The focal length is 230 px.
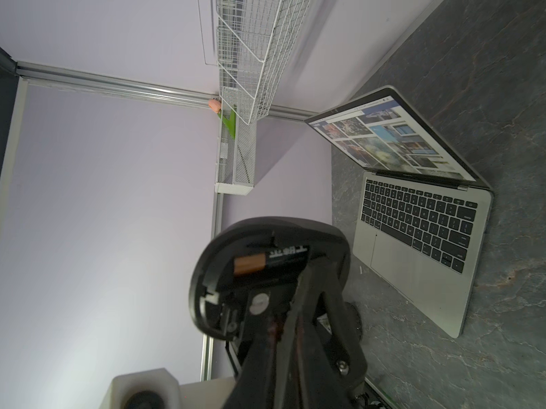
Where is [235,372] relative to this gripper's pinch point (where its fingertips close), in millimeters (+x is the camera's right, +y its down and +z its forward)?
(-31, 58, 64)

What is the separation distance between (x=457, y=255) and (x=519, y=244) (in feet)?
0.253

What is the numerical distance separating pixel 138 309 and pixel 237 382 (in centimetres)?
77.9

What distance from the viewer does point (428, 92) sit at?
1.341ft

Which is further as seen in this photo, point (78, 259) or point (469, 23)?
point (78, 259)

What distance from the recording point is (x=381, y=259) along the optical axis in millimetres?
508

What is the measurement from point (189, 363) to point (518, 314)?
2.530 feet

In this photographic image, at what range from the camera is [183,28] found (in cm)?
52.6

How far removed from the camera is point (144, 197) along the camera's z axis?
741 mm

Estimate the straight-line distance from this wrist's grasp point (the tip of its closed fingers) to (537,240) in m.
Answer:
0.340

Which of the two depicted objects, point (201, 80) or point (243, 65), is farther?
point (201, 80)

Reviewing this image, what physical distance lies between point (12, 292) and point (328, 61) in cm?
102.3

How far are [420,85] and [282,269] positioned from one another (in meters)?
0.485

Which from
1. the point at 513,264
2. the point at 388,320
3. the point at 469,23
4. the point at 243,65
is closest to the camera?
the point at 513,264

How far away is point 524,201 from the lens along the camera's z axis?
0.265 meters

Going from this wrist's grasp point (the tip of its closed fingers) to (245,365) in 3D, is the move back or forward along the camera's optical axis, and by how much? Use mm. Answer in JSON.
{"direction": "back", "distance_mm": 22}

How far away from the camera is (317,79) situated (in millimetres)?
673

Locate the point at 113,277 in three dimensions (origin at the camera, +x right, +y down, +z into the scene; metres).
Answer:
(-0.465, 0.198, 0.701)

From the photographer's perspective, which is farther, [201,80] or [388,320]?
[201,80]

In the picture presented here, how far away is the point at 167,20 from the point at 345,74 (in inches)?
18.14

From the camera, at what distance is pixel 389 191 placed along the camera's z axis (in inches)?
19.26

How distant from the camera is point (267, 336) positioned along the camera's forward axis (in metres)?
0.090

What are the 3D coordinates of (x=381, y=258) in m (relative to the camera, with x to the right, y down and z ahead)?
(0.246, 0.113, 0.508)

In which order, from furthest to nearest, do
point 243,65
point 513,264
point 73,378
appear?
point 73,378
point 243,65
point 513,264

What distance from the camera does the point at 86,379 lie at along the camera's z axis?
662 millimetres

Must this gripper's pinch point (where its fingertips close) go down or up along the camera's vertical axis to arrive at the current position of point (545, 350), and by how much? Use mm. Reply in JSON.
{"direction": "down", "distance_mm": 104}

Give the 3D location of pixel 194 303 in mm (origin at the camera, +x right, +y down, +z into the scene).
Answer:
(-35, 41, 105)
